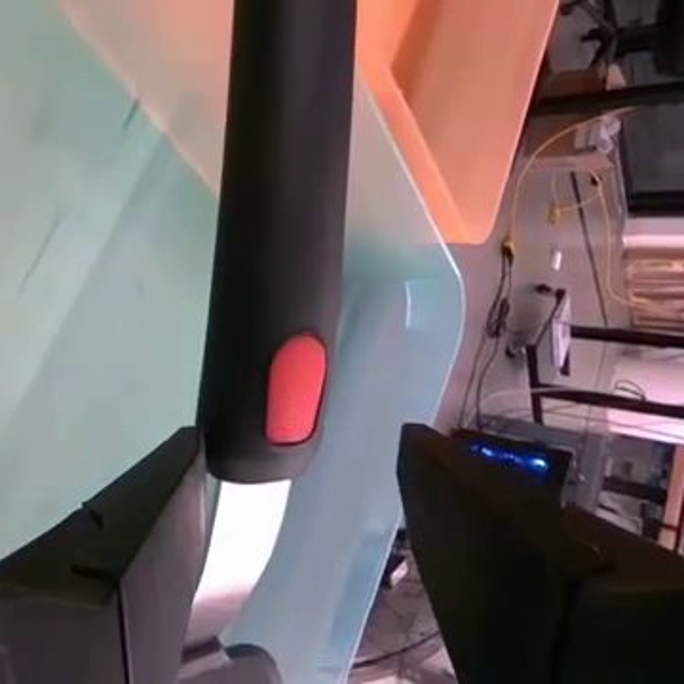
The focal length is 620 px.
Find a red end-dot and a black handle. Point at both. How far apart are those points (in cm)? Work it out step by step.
Red end-dot: pixel (299, 363), depth ≈ 10.2 cm
Black handle: pixel (276, 265), depth ≈ 9.8 cm
Offset in the image plane ≈ 1.6 cm
Depth offset = 10.2 - 9.8 = 0.4 cm
Total distance = √(offset in the image plane² + depth offset²) = √(1.6² + 0.4²) = 1.6 cm
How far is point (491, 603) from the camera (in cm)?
7.4
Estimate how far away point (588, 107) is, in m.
2.768
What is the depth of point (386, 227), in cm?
21.0
